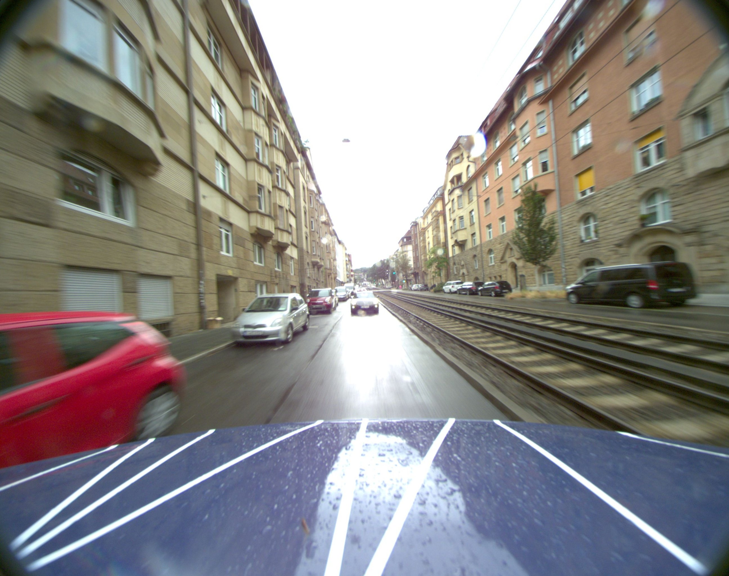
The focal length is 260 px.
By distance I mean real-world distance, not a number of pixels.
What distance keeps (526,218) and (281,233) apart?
18.3 metres

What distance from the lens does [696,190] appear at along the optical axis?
40.4ft

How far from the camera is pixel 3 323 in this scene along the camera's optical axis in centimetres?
478

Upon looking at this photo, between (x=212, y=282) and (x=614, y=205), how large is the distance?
23748 mm

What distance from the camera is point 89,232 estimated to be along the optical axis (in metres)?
6.37

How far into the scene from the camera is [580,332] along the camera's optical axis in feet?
25.8

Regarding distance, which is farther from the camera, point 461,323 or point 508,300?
point 508,300

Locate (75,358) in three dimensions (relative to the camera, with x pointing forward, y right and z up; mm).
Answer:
(2182, -2477, -573)

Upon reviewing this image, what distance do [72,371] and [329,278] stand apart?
4901 centimetres

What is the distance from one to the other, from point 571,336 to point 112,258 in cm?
1246

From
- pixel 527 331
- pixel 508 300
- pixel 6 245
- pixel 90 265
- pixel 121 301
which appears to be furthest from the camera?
pixel 508 300

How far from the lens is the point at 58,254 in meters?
5.69

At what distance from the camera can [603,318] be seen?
9536 millimetres

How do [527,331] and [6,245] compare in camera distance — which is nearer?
[6,245]

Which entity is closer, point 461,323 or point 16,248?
point 16,248

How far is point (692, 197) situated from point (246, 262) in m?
23.1

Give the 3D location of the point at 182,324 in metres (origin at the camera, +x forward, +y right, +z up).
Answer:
(9.38, -6.71, -1.23)

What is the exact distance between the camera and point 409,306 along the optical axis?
20686mm

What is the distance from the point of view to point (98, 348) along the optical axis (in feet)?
7.68

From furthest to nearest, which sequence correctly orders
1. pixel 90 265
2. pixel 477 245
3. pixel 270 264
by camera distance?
pixel 477 245, pixel 270 264, pixel 90 265

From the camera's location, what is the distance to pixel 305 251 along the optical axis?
1190 inches

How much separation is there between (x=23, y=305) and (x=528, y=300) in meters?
22.2

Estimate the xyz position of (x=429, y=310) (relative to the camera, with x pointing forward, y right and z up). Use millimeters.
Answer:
(15571, 3891, -1180)
